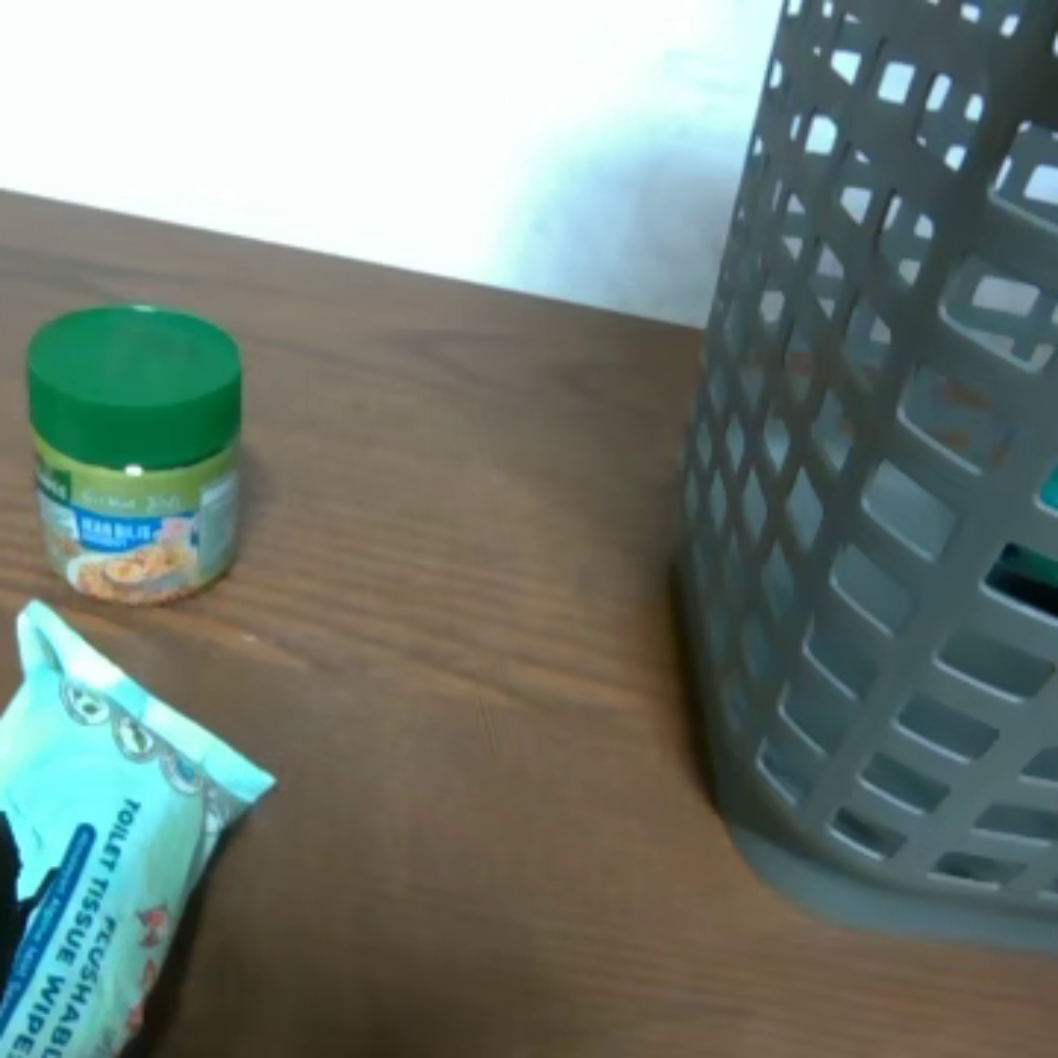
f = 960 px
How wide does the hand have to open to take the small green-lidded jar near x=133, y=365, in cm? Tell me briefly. About 6.1 centimetres, judging by the image.
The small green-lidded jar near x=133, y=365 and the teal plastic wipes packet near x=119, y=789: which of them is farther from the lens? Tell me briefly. The small green-lidded jar.
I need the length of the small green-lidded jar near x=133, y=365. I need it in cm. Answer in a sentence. It's about 10.0 centimetres long.
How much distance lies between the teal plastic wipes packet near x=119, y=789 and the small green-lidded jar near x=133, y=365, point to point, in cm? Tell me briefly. Just about 13.6 centimetres.
